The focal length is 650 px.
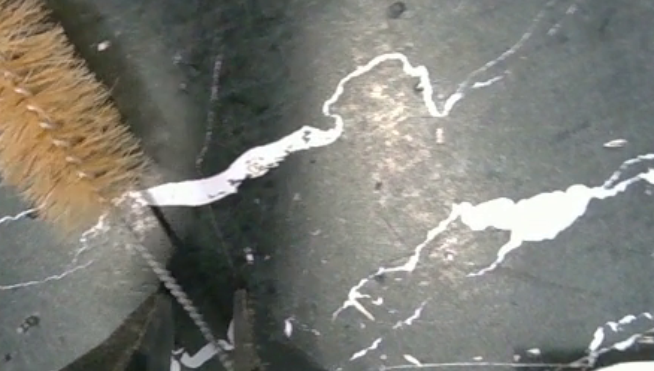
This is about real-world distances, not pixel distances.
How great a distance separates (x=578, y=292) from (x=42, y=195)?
0.123 m

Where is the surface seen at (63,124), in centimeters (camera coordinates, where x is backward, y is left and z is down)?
(-13.4, 5.7, -1.3)

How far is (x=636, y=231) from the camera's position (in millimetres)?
152

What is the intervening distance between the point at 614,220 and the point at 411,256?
0.044 meters

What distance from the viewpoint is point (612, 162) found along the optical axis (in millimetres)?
147

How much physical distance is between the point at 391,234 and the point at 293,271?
2.4 centimetres

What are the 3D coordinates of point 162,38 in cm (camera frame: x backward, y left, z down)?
(-13.2, 3.4, -3.0)

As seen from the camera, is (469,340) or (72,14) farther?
(469,340)

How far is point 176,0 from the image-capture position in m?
0.131

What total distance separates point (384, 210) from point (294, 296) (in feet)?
0.094

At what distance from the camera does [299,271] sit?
0.486 ft

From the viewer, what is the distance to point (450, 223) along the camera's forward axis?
0.148 m

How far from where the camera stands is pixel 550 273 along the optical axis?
15.3 centimetres

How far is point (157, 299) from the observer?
13.0cm

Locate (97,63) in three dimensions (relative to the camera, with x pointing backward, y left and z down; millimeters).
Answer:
(-132, 48, -26)

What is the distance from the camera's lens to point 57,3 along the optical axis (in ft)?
0.421

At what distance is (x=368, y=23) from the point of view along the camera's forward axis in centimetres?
13.5

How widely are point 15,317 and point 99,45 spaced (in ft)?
0.225

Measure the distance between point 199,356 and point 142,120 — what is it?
0.058 meters
